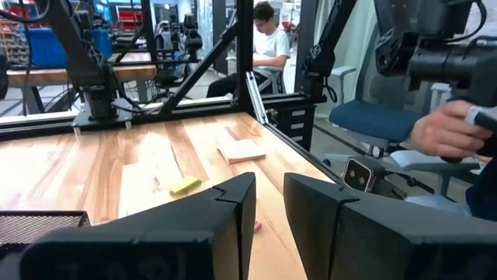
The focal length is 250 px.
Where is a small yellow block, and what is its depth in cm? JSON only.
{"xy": [190, 182], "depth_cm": 40.7}
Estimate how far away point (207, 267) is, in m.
0.037
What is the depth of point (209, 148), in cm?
53.1
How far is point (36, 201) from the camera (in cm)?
36.4
